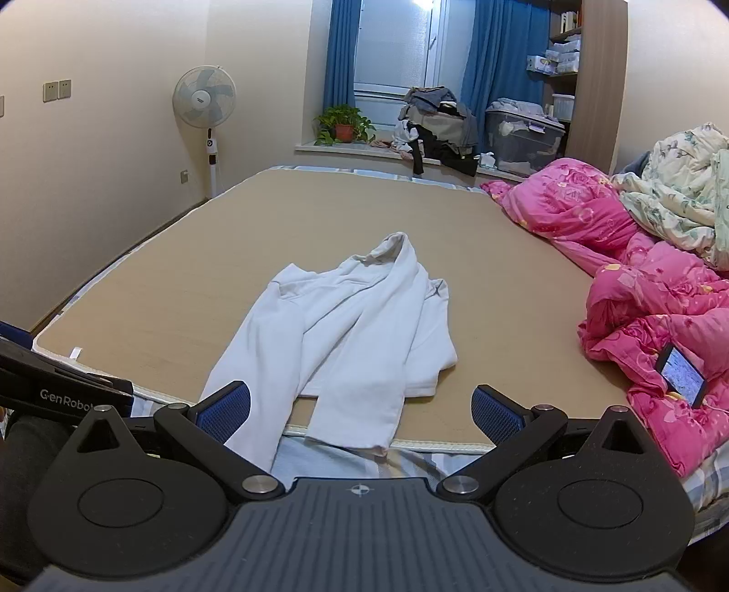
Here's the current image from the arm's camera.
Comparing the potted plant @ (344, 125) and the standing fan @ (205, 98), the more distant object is the potted plant.
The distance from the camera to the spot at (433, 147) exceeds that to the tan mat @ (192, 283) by 1.55 metres.
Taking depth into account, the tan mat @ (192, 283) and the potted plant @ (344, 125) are 2.24 metres apart.
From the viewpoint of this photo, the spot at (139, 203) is 1.75 metres away.
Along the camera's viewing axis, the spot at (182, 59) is 1.58 metres out.
